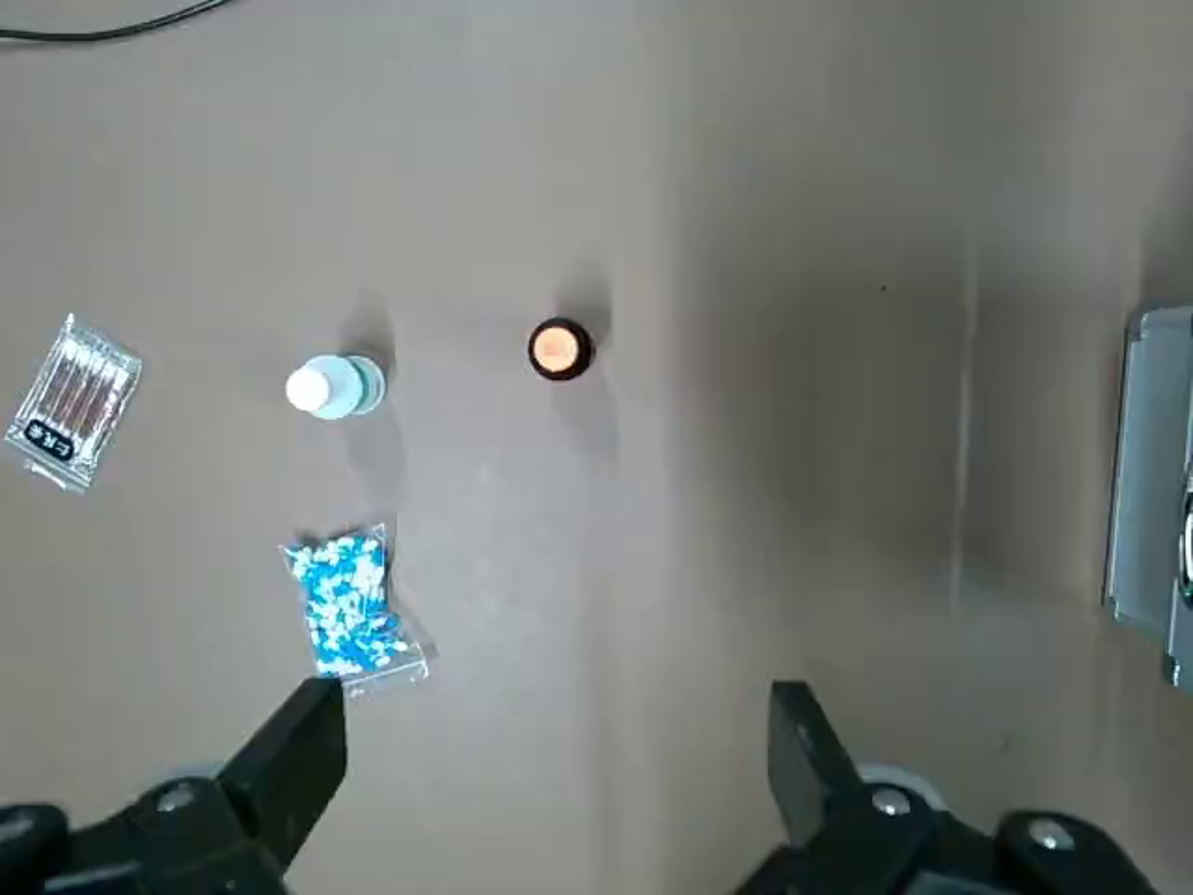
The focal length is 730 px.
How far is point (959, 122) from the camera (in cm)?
54.4
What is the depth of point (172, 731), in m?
0.620
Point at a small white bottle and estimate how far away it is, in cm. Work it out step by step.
Location: (332, 386)
Edge pixels: (335, 357), (335, 418)
Apparent size = 418 - 357 = 61 px
Real size ~ 4.3 cm
Distance from the camera = focal length * real size / apparent size = 730 * 4.3 / 61 = 51.5 cm
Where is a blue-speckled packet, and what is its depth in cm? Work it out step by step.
Location: (362, 644)
Edge pixels: (335, 538), (376, 684)
Apparent size = sqrt((376 - 335)**2 + (684 - 538)**2) = 152 px
Real size ~ 12.9 cm
Distance from the camera = focal length * real size / apparent size = 730 * 12.9 / 152 = 62.0 cm
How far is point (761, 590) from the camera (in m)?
0.593
